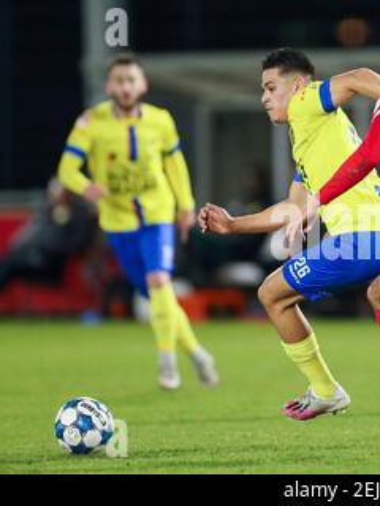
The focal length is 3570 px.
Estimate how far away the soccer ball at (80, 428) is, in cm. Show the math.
Edges: (53, 425), (115, 425)
Physical span ≈ 28.4 cm
Span in the image = 115 − 53 = 62 px
Distance from the camera = focal length × physical span / span in the image = 3570 × 28.4 / 62 = 1635.3 cm
